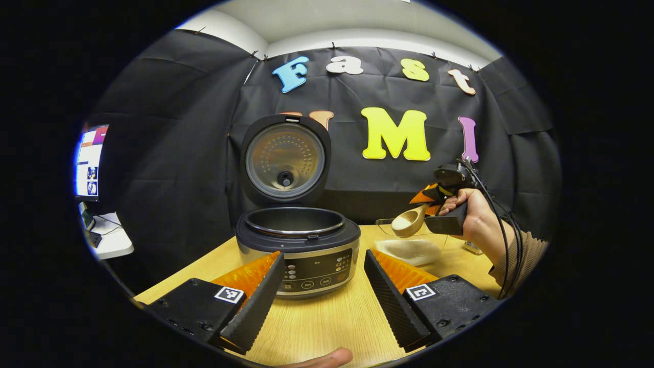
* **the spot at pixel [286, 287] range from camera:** 172 millimetres
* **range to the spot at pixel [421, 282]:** 73 millimetres
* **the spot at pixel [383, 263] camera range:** 113 millimetres
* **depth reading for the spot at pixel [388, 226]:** 671 millimetres
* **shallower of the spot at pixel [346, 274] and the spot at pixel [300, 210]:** The spot at pixel [346, 274]
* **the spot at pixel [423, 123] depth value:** 629 millimetres
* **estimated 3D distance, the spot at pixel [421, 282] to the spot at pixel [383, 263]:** 42 millimetres
